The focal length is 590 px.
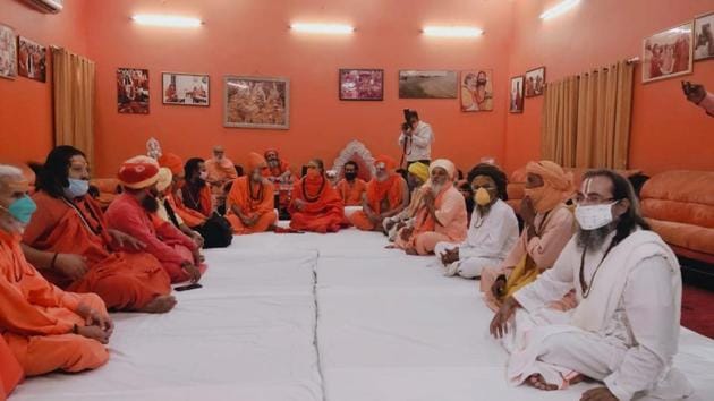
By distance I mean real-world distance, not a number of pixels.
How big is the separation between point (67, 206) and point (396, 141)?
23.3ft

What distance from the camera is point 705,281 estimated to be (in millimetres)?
4641

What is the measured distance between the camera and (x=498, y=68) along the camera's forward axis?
9.92 meters

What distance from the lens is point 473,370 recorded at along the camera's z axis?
8.04ft

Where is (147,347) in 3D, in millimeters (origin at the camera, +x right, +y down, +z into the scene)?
(-967, 679, 2707)

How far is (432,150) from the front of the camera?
9.98m

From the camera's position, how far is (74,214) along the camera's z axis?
3236 mm

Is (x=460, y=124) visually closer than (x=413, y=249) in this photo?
No

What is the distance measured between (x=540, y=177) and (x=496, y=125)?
7.01 meters

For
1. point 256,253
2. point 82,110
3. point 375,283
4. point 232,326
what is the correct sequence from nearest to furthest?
point 232,326
point 375,283
point 256,253
point 82,110

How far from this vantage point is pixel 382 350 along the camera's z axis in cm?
269

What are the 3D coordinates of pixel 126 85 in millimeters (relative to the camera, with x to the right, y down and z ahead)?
(-3644, -1818, 9250)

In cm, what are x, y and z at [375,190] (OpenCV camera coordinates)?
(23, -12, 714)

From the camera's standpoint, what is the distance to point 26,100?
707 cm

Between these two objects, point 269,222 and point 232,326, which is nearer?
point 232,326

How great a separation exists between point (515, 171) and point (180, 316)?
705 cm

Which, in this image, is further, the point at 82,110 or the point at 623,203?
the point at 82,110

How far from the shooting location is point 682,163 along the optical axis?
5742 millimetres

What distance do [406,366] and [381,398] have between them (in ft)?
1.11

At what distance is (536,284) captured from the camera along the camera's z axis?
8.77ft

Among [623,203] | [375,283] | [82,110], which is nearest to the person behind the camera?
[623,203]

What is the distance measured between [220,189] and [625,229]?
22.0 feet

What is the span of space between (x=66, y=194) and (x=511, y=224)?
9.59 ft
